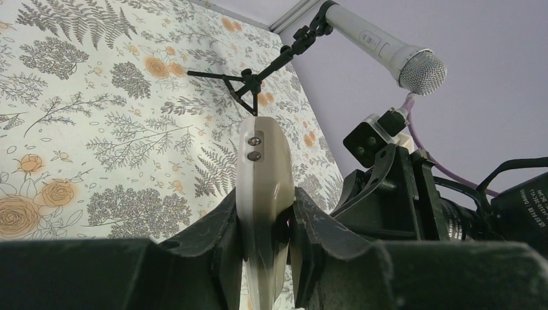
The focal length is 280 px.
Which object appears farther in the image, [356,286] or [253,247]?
[253,247]

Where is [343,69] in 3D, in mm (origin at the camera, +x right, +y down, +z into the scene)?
(201, -261, 817)

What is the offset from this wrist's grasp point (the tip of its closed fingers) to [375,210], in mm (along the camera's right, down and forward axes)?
(75, 19, 51)

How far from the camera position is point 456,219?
0.216m

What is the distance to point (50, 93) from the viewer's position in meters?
0.320

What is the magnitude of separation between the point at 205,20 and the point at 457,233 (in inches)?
24.16

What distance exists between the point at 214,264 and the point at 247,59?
2.217ft

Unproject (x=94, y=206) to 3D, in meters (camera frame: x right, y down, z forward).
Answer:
(-0.204, 0.055, 0.311)

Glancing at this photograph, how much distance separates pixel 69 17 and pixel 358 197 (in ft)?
1.444

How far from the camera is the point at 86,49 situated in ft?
1.232

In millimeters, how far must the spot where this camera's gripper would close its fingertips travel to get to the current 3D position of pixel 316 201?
541

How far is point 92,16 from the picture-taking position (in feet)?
1.315

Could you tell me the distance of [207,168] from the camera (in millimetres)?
456

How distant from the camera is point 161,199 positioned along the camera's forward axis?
1.227 ft

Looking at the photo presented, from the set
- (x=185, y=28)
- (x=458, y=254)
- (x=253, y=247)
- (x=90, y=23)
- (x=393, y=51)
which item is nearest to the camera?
(x=458, y=254)

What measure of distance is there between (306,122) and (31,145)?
0.620m

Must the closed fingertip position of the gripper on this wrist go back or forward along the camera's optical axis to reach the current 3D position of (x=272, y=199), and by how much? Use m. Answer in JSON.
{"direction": "back", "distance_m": 0.043}

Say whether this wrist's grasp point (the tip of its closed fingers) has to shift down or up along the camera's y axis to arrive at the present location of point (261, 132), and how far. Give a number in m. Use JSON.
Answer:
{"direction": "up", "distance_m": 0.029}

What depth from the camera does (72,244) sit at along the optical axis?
0.034 metres

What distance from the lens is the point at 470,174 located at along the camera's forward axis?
0.683 metres

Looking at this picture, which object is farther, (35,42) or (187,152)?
(187,152)

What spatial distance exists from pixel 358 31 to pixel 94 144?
365mm

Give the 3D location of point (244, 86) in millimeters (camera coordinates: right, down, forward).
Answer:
(-61, -140, 549)

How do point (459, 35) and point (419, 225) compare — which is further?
point (459, 35)

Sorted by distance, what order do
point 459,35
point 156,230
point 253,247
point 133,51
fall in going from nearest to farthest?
point 253,247 → point 156,230 → point 133,51 → point 459,35

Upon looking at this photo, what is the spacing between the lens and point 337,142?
853mm

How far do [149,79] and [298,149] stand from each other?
386 mm
